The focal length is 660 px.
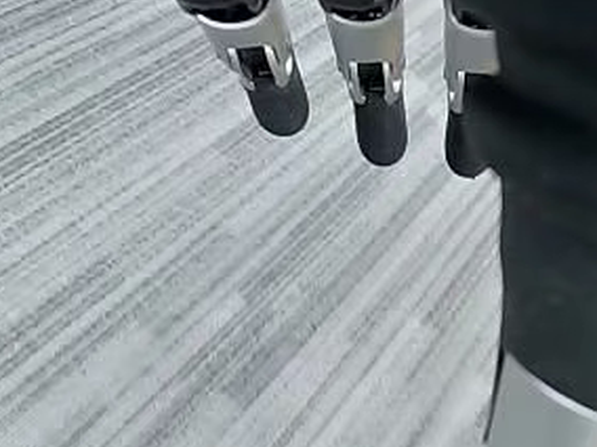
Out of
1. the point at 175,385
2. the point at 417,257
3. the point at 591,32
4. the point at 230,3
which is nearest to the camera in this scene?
the point at 591,32

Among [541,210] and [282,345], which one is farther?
[282,345]

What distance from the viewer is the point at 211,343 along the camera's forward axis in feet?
2.133

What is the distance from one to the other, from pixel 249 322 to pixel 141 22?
36.3 cm

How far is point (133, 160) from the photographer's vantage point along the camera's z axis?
719 millimetres

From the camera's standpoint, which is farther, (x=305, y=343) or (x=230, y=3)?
(x=305, y=343)

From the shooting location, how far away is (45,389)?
1.908 ft

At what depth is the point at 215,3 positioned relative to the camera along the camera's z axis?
0.137 metres

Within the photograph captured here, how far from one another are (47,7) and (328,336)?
44.2 cm

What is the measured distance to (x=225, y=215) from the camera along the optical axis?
0.727 m

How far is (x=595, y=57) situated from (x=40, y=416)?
595mm

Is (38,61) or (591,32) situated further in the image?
(38,61)

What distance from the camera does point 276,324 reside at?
2.249 feet

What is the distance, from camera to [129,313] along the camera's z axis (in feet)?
2.093

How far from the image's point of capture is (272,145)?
2.614 feet

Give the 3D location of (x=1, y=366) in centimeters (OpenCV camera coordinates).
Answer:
(-23.7, 11.9, 58.1)

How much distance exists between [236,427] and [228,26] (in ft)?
1.716

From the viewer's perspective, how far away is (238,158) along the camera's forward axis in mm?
769

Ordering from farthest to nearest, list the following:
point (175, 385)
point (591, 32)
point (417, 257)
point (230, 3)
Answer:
1. point (417, 257)
2. point (175, 385)
3. point (230, 3)
4. point (591, 32)

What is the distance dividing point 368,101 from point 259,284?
52.6 cm

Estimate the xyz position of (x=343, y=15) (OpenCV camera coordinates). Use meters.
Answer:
(0.011, -0.046, 0.154)

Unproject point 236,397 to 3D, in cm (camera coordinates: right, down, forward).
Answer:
(-5.8, 16.6, 63.1)

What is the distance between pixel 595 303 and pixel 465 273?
78.2 centimetres
